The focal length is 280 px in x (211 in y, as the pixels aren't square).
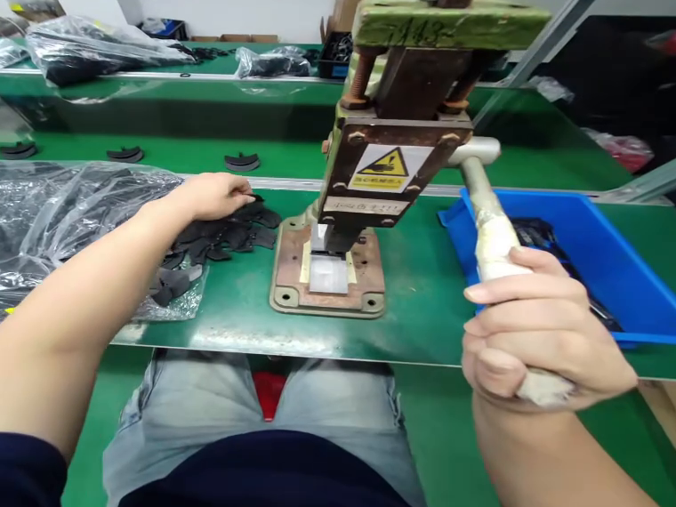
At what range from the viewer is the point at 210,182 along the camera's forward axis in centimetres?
33.9

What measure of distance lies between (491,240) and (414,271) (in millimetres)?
283

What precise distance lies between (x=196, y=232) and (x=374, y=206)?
0.332 meters

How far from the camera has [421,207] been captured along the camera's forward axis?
602 millimetres

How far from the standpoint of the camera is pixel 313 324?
420 millimetres

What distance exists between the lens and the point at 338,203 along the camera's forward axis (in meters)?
0.263

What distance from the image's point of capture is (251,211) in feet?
1.679

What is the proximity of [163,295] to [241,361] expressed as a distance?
272 mm

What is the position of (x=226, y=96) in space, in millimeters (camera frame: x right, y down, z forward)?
(-416, -797, 963)

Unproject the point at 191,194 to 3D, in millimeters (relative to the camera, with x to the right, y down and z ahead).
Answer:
(-179, -97, 315)

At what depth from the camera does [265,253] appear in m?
0.470

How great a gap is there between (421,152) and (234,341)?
36.1 cm

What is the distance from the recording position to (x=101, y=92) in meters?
0.824

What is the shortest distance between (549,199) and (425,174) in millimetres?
540

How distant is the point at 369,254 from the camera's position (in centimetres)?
47.6

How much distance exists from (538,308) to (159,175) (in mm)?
584

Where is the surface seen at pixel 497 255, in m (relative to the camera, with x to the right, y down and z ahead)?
(0.108, 0.000, 0.233)

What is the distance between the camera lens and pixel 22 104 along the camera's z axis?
4.191 feet
